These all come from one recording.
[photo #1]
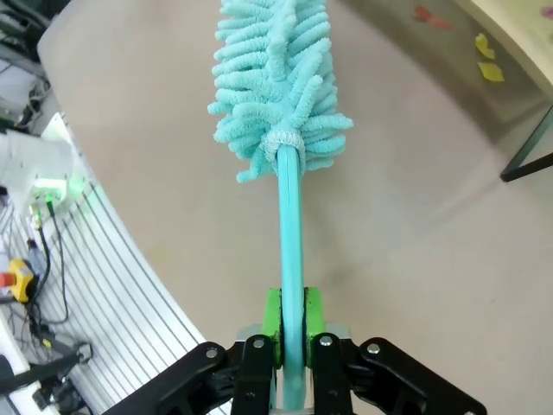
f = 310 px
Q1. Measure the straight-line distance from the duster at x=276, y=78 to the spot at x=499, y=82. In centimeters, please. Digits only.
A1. 29.3

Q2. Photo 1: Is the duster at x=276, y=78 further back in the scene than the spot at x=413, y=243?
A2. no

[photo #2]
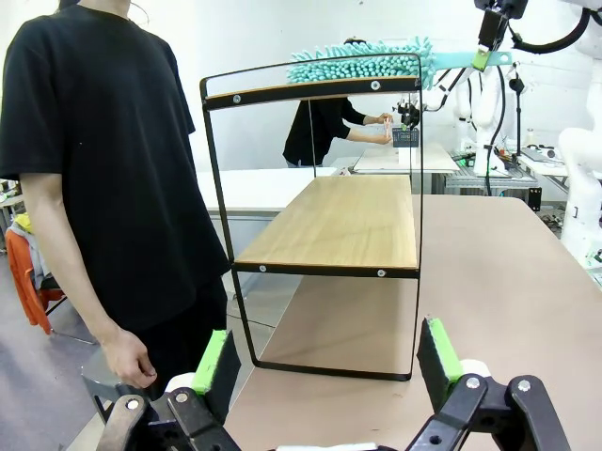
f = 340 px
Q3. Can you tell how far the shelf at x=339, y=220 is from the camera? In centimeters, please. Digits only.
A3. 45.4

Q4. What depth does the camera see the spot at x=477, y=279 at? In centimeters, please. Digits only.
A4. 56.9

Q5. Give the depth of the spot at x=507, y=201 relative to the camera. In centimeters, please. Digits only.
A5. 94.0

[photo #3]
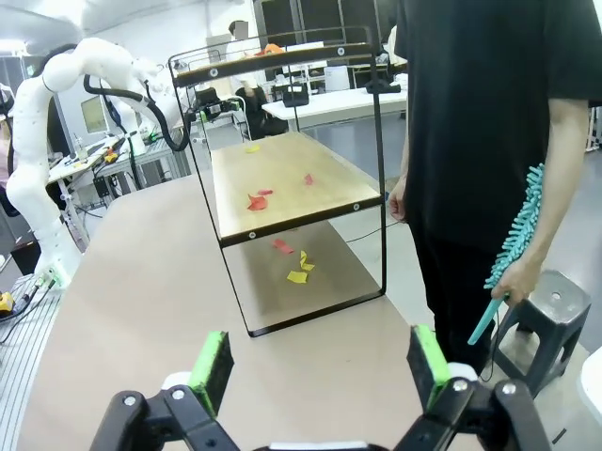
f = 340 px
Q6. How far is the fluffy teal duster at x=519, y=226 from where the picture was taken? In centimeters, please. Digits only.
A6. 49.8

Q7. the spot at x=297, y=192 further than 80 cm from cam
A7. no

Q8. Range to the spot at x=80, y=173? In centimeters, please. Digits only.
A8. 217.0

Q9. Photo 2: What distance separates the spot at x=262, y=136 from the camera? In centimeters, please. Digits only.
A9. 259.0

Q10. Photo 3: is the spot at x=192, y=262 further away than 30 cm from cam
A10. yes

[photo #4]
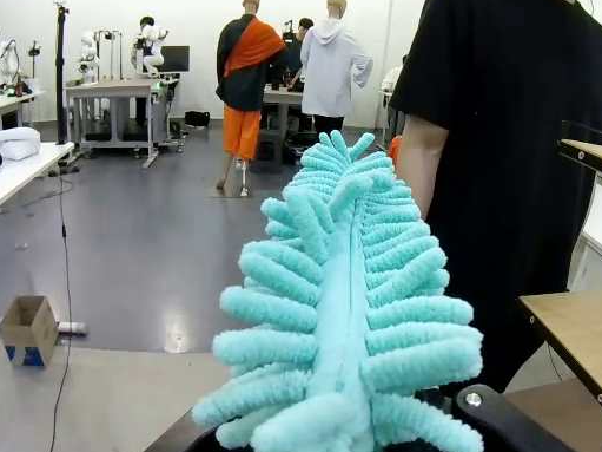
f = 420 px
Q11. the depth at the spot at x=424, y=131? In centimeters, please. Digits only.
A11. 60.4

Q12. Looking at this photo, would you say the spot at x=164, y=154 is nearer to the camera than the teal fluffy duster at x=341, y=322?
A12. no

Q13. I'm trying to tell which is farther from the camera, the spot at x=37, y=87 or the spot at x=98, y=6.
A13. spot at x=98, y=6

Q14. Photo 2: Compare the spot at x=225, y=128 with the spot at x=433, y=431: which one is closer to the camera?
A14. spot at x=433, y=431

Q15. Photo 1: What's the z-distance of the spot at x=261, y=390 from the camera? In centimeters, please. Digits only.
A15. 7.8

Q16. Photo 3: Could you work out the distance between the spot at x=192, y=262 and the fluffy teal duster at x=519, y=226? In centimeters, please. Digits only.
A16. 61.5

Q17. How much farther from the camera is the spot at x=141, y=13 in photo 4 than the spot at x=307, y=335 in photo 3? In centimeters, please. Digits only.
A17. 447.9

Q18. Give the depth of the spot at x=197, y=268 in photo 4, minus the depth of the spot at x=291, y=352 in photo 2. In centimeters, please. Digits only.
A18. 201.7

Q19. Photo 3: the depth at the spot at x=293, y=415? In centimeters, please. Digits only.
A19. 33.5

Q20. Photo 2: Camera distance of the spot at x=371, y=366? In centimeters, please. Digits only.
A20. 41.4

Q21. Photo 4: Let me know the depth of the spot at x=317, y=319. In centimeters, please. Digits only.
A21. 10.1

